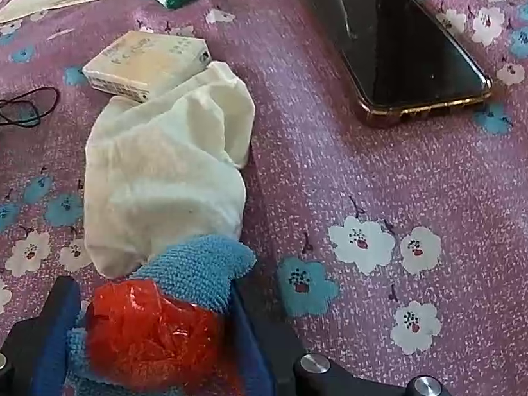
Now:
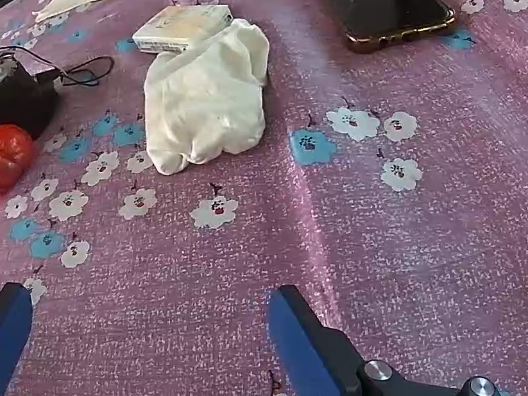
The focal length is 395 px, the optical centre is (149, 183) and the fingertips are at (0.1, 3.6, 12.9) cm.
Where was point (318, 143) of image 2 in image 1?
[314, 282]
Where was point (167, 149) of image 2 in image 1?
[111, 246]
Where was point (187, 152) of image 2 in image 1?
[141, 253]
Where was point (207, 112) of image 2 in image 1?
[168, 200]
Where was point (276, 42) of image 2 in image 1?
[266, 103]
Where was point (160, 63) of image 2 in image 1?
[111, 114]
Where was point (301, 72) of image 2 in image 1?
[298, 157]
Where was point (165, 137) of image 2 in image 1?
[112, 226]
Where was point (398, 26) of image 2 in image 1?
[424, 97]
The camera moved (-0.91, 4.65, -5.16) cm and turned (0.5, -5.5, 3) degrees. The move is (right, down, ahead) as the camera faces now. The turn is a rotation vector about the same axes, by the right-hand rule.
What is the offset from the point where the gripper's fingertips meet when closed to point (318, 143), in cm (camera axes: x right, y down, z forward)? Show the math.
Same point in image 1: (314, 282)
Lens distortion: large, but it has little effect on this depth
Corrected for the turn = (314, 282) rotated by (-0.5, 5.5, -3) degrees = (366, 280)
Parallax in y = 280 - 143 = 137 px
Pixels from centre = 280 - 183 = 97 px
Depth = (focal length × move down - pixels from centre × move ahead) / parallax = (395 × 4.65 - 97 × (-5.16)) / 137 = (1836.75 - (-500.52)) / 137 = 2337.27 / 137 = 17.1 cm
Right of the camera ≈ 7.9 cm
Down from the camera ≈ -1.9 cm
From the fingertips = (right, down, depth) - fingertips = (7.9, -1.9, 17.1) - (0.1, 3.6, 12.9) = (7.8, -5.5, 4.2) cm
If I closed now, would that point be between the fingertips? no
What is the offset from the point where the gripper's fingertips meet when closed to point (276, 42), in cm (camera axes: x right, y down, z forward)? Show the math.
Same point in image 1: (266, 103)
Lens distortion: too large to triangulate
Estimated depth ≈ 22.3 cm
Right of the camera ≈ 7.8 cm
Down from the camera ≈ -8.7 cm
From the fingertips = (right, down, depth) - fingertips = (7.8, -8.7, 22.3) - (0.1, 3.6, 12.9) = (7.7, -12.3, 9.4) cm
If I closed now, would that point be between the fingertips? no
